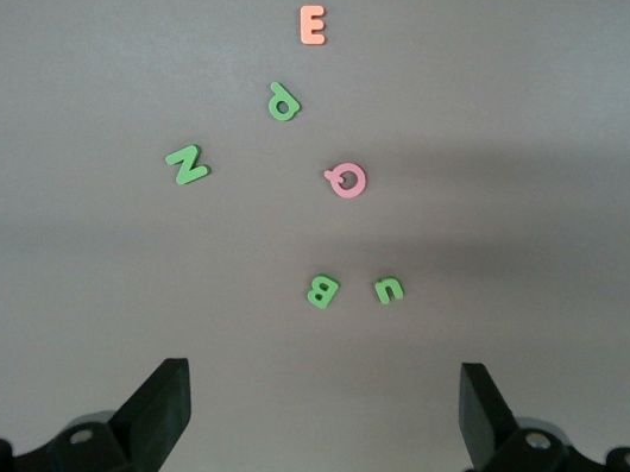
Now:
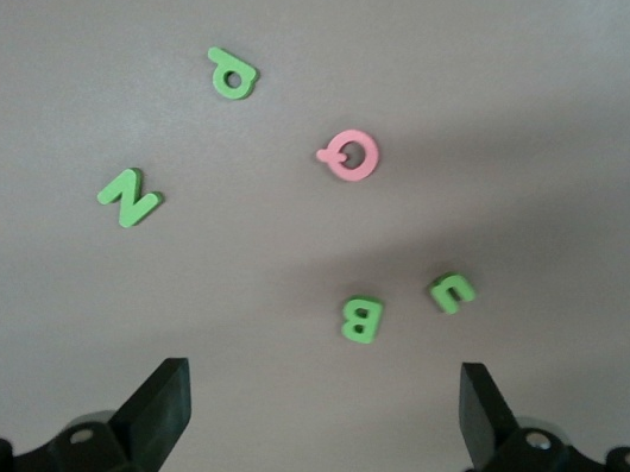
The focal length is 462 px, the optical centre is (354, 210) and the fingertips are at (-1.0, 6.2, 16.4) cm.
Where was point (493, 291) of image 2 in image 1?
[418, 296]
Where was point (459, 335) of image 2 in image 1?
[386, 319]
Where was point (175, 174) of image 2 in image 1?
[223, 157]
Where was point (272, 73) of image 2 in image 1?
[310, 109]
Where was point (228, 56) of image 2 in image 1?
[284, 90]
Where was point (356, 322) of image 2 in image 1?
[318, 292]
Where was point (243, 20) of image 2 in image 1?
[300, 69]
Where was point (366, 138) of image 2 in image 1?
[360, 171]
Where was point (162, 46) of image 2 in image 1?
[239, 72]
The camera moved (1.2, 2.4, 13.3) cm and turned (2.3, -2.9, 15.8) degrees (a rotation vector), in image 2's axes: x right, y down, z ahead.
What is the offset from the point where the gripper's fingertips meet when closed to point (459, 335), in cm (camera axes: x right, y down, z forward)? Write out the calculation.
Same point in image 1: (386, 319)
Lens distortion: small, but there's too little parallax to triangulate reliably
Estimated depth ≈ 33.0 cm
Right of the camera = (x − centre x) × depth ÷ focal length = (459 − 354) × 33.0 ÷ 462 = 7.5 cm
Down from the camera = (y − centre y) × depth ÷ focal length = (335 − 210) × 33.0 ÷ 462 = 8.9 cm
From the fingertips = (right, down, depth) − fingertips = (7.5, 8.9, 33.0) − (-1.0, 6.2, 16.4) = (8.5, 2.7, 16.6) cm
Between the fingers? no
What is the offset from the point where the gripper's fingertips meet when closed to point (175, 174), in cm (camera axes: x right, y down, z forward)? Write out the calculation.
Same point in image 1: (223, 157)
Lens distortion: small
Without the rotation = (223, 157) rotated by (-2.3, 2.9, -15.8) degrees = (241, 210)
Disparity in x = 241 − 175 = 66 px
Pixels from centre = 241 − 354 = -113 px
Depth = (focal length × move right − pixels from centre × move ahead) ÷ disparity = (462 × 1.2 − (-113) × 13.3) ÷ 66 = (554.4 − (-1502.9)) ÷ 66 = 2057.3 ÷ 66 = 31.2 cm
Right of the camera = (x − centre x) × depth ÷ focal length = (175 − 354) × 31.2 ÷ 462 = -12.1 cm
Down from the camera = (y − centre y) × depth ÷ focal length = (174 − 210) × 31.2 ÷ 462 = -2.4 cm
From the fingertips = (right, down, depth) − fingertips = (-12.1, -2.4, 31.2) − (-1.0, 6.2, 16.4) = (-11.1, -8.6, 14.8) cm
Between the fingers? no
